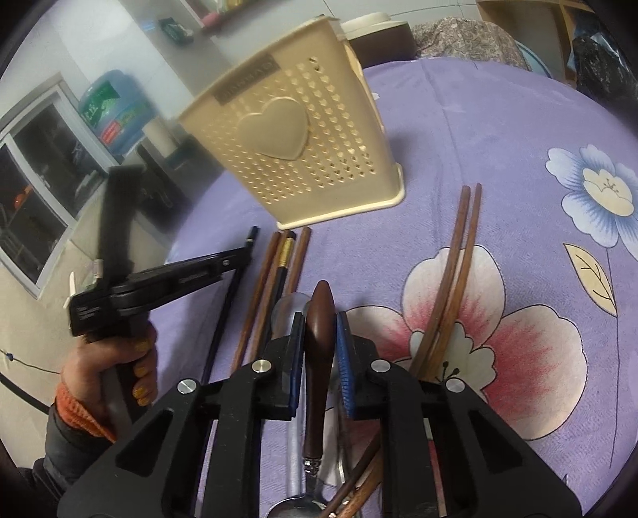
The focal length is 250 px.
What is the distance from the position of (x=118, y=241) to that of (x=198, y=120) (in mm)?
106

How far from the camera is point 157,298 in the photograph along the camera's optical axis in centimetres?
12.1

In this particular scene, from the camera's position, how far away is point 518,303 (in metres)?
0.10

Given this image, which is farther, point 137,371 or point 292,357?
point 137,371

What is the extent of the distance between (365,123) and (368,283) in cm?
10.9

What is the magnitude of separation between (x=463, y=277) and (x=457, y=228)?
3.9 cm

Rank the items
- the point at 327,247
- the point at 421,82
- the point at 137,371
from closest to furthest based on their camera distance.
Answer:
1. the point at 137,371
2. the point at 327,247
3. the point at 421,82

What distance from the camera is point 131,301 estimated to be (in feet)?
0.35

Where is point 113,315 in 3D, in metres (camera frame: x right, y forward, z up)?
(-0.122, 0.104, -0.035)

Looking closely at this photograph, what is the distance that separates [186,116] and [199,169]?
0.96 metres

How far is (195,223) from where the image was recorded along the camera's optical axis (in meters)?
0.40

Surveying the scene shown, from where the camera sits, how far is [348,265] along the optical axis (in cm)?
18.2

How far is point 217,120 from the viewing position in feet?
0.49

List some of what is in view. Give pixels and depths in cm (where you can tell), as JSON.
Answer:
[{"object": "water bottle", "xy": [116, 112]}, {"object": "holder", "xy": [295, 148], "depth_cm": 16.6}, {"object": "brown wooden utensil handle", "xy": [319, 319], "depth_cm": 10.6}]

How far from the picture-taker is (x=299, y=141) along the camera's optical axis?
0.527 feet

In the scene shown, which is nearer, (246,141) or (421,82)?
(246,141)

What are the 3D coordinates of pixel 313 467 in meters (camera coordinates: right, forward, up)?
(-0.003, 0.091, -0.107)

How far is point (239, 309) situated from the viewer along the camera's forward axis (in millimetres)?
210
